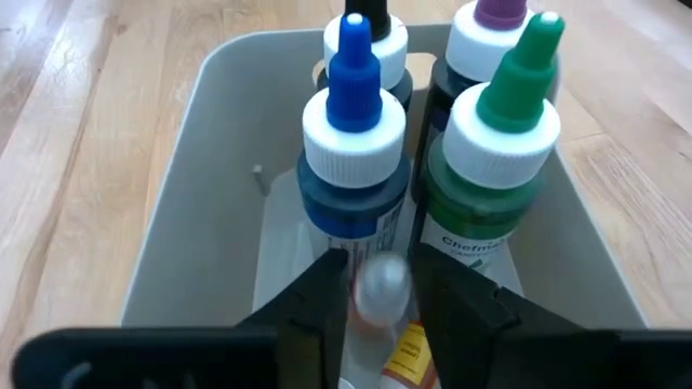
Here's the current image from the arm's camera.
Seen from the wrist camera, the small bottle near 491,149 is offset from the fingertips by 2.4 cm right.
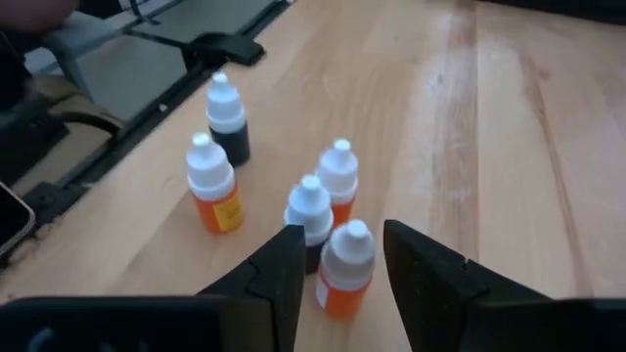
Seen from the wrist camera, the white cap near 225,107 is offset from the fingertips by 5.1 cm left.
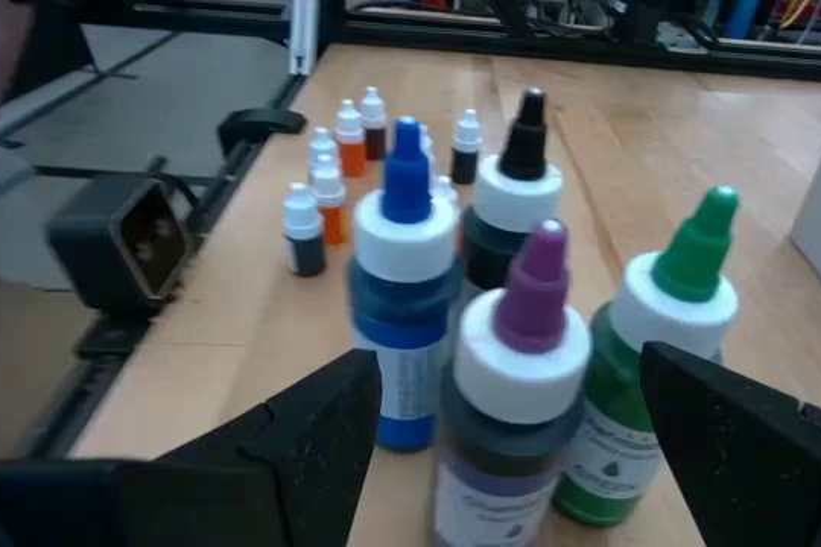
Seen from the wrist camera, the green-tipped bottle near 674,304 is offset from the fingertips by 3.8 cm right.
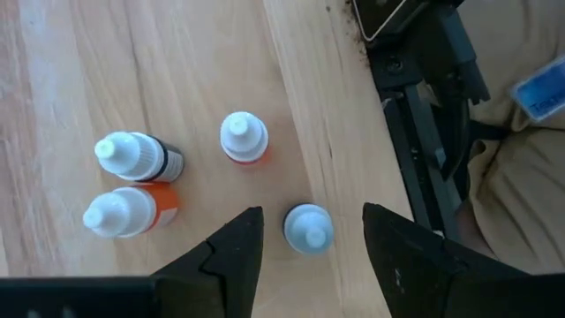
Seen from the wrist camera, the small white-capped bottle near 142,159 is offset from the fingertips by 5.9 cm left.
